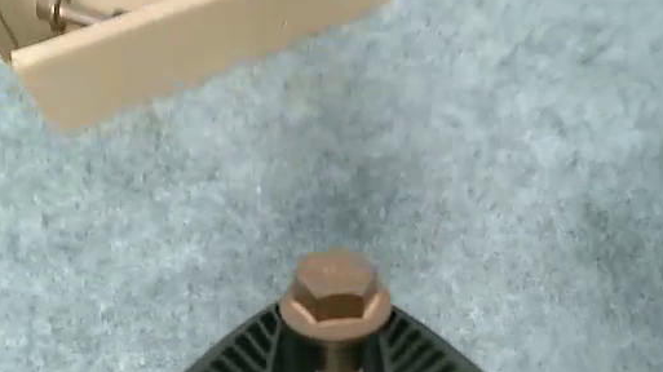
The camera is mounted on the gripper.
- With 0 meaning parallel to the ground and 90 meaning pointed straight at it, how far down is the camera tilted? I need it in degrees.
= 70
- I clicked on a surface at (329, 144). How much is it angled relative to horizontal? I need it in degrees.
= 0
